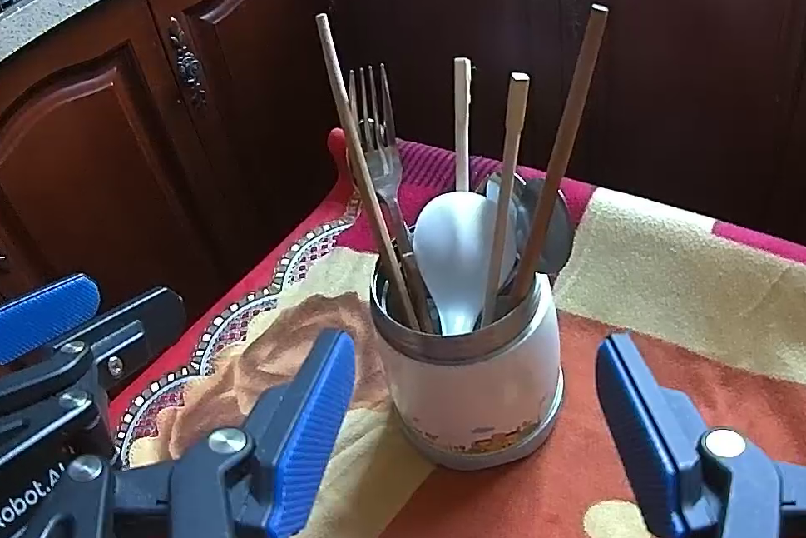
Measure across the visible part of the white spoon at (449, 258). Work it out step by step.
Real size ≈ 6.7 cm
Opposite edges: (440, 321), (460, 191)
Apparent size = √((460 - 440)² + (321 - 191)²) = 132 px
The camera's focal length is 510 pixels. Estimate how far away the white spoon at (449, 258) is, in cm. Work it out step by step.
Distance = focal length × real size / apparent size = 510 × 6.7 / 132 = 25.9 cm
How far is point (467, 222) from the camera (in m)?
0.252
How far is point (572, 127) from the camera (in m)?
0.180
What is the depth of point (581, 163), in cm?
84.5
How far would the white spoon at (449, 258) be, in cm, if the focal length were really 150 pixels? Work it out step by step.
Distance = focal length × real size / apparent size = 150 × 6.7 / 132 = 7.6 cm
